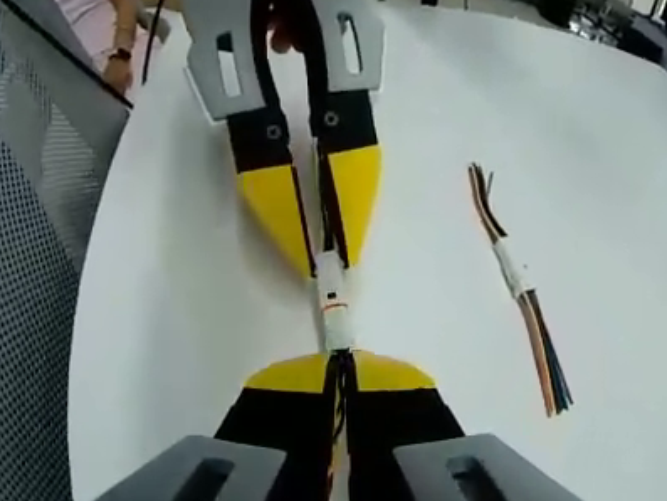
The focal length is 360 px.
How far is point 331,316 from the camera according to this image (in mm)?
141

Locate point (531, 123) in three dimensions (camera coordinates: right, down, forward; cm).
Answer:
(18.1, -10.9, 27.0)

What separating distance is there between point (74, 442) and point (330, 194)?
0.522ft

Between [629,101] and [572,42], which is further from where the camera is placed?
[572,42]

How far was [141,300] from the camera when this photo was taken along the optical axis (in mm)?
152

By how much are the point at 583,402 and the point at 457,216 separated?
0.130 meters

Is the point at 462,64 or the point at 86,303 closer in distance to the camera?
the point at 86,303

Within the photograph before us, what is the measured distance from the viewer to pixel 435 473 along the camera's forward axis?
0.053 meters

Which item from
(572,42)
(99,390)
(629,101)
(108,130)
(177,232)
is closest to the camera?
(99,390)

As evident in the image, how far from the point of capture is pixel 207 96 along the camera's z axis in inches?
4.77

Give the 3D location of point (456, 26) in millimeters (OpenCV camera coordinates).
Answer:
(179, -315, 412)

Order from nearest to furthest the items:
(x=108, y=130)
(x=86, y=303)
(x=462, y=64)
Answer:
(x=86, y=303) → (x=108, y=130) → (x=462, y=64)

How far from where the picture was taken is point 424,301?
165mm

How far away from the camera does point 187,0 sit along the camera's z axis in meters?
0.108

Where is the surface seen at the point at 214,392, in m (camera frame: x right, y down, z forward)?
(-0.048, 0.060, 0.133)

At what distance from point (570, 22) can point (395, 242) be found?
4753 mm

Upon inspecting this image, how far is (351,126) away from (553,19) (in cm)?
472.1

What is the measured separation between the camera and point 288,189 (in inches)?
5.20

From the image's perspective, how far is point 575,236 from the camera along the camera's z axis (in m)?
0.196

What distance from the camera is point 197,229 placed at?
0.178m

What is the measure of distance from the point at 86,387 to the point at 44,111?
0.174 meters

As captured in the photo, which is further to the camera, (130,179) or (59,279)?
(130,179)

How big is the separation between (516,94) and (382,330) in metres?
0.288
